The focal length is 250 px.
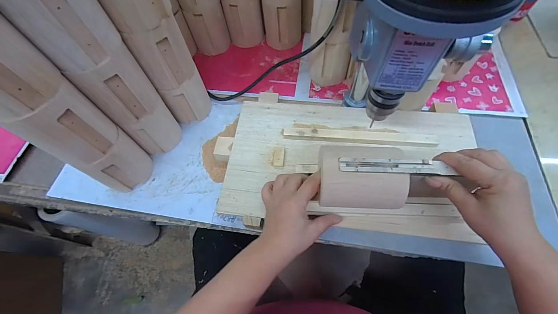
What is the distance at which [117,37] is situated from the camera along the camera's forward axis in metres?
0.298

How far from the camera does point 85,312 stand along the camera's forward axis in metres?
0.964

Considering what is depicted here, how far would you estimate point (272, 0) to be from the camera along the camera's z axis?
485 millimetres

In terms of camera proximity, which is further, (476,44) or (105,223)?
(105,223)

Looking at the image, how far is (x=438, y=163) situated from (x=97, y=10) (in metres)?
0.416

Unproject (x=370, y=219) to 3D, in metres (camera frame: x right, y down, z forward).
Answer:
(0.128, 0.088, 0.351)

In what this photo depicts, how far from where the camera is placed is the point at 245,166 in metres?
0.398

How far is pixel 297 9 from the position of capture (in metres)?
0.521

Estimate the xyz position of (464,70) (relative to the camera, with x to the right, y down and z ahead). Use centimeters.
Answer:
(35.8, -16.7, 48.3)

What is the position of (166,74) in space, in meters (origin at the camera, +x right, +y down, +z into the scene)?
(-0.169, -0.124, 0.377)

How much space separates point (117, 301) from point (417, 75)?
1216mm

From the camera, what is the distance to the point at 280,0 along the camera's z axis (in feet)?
1.560

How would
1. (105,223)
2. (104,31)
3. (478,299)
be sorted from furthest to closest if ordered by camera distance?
(105,223) > (478,299) > (104,31)

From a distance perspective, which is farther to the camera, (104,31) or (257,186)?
(257,186)

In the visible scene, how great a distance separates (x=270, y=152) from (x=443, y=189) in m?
0.241

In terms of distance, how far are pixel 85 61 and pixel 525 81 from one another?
28.49 inches

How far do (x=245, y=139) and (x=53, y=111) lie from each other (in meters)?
0.241

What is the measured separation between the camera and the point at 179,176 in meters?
0.435

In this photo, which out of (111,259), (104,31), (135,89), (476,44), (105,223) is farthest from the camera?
(111,259)

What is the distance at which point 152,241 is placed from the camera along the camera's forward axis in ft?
3.458

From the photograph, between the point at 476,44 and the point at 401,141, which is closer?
the point at 476,44

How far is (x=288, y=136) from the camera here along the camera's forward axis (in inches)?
16.46

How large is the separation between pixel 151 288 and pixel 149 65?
0.948m
